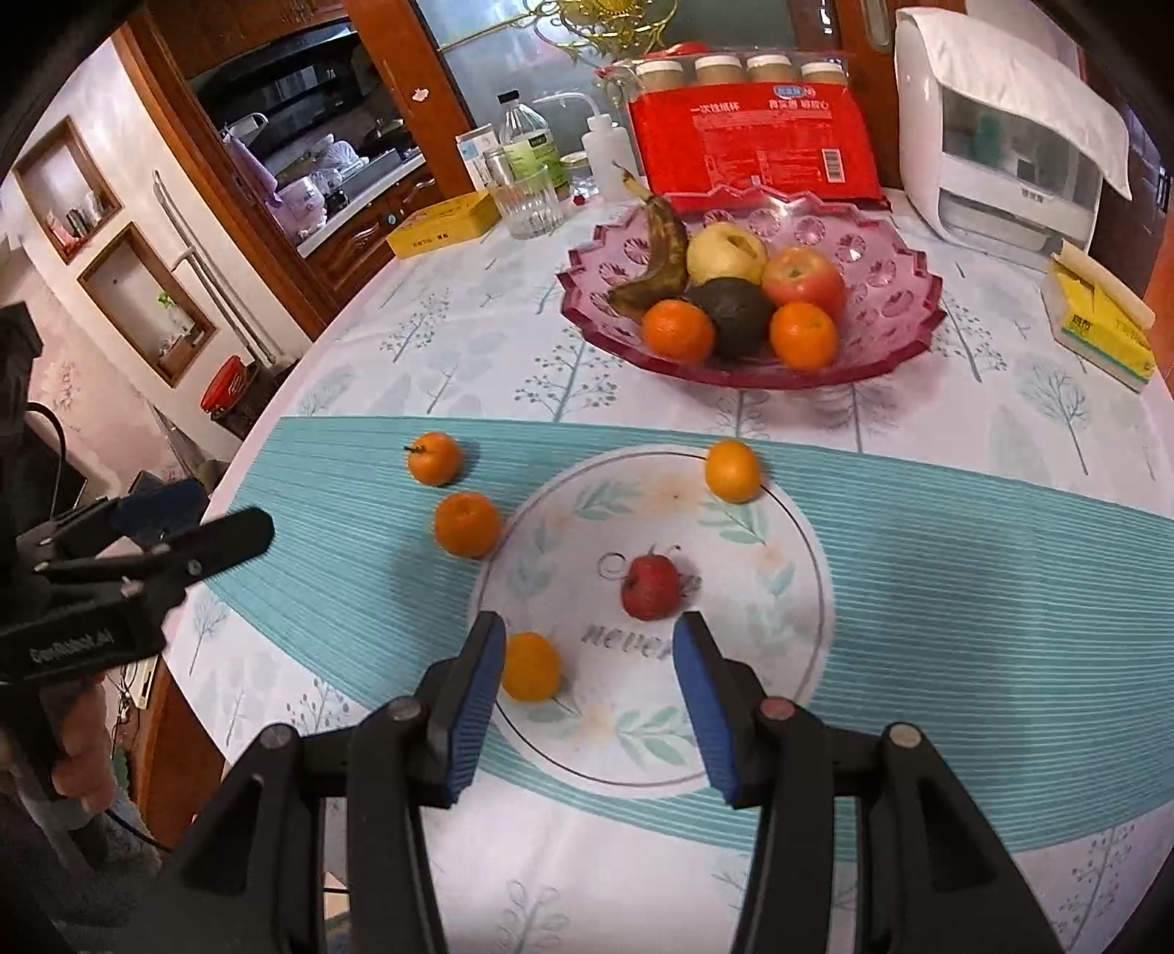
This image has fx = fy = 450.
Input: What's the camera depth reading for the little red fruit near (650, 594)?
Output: around 211 millimeters
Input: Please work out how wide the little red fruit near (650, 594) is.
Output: around 28 millimeters
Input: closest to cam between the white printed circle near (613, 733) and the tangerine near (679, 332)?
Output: the white printed circle
